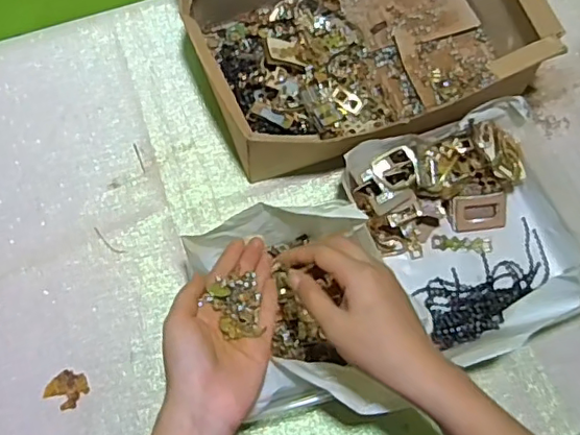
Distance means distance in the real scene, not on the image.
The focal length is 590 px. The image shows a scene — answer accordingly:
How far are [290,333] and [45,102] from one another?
379 mm

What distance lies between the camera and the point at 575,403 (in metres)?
0.57

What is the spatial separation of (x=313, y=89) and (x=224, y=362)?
0.30 m

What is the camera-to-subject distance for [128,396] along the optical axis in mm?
565

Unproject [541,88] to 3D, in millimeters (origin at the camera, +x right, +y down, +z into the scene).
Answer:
(273, -146, 665)

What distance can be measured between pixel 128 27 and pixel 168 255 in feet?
0.92

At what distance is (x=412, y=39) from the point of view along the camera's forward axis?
0.66 meters

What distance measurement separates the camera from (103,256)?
60.3 centimetres

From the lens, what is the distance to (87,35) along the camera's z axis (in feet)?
2.20

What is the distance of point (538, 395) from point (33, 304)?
0.48 metres

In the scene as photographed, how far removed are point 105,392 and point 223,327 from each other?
0.612ft

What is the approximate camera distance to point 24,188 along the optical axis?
61.7 centimetres

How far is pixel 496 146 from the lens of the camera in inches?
22.87

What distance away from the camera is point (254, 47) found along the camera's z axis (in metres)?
0.63

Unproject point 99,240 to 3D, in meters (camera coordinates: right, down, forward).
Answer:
(-0.200, 0.021, 0.606)

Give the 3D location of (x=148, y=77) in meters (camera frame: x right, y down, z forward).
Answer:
(-0.165, -0.162, 0.658)

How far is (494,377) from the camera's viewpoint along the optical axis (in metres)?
0.57

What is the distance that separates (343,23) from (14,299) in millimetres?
453
